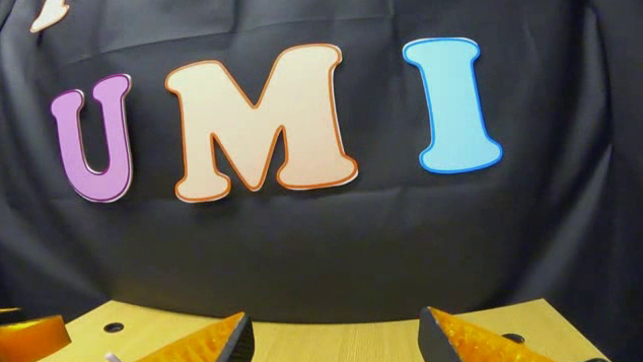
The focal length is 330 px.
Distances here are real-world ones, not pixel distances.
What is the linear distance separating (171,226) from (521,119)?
0.768 m

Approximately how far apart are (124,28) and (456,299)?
103.6 cm

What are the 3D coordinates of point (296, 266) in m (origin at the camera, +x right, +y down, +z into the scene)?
(-0.051, 0.195, 0.637)

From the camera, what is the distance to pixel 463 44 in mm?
525

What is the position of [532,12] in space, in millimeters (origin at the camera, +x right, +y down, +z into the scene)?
(449, -411, 501)

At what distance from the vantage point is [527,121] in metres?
0.541

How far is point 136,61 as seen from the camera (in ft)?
1.961

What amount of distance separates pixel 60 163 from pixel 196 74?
0.483 metres

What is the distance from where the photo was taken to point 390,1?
1.742 feet

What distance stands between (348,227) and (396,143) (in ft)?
0.654

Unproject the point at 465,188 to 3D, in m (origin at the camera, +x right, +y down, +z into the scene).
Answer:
(0.271, 0.016, 0.576)

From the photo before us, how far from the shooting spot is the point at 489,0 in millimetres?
509

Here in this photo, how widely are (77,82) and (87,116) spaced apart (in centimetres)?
10.9

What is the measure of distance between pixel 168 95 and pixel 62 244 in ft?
1.992

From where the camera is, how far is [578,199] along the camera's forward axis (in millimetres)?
555

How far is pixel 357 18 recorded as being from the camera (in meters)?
0.543

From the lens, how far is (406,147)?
573 millimetres

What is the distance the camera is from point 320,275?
25.00 inches
